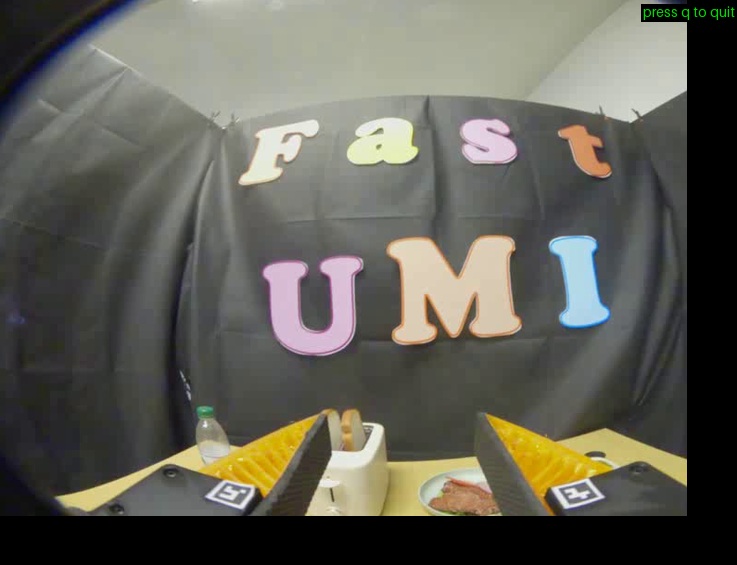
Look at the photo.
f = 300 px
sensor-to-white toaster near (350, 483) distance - 31.6 cm
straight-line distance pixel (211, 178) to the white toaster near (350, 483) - 114.6 cm
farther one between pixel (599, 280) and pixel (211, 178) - pixel (211, 178)
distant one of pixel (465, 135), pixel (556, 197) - pixel (465, 135)
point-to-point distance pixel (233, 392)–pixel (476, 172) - 106.1 cm
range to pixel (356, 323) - 77.8 cm
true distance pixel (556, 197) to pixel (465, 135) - 38.4 cm
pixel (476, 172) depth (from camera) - 84.2 cm
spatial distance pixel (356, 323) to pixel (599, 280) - 70.9 cm
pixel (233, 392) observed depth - 79.3 cm
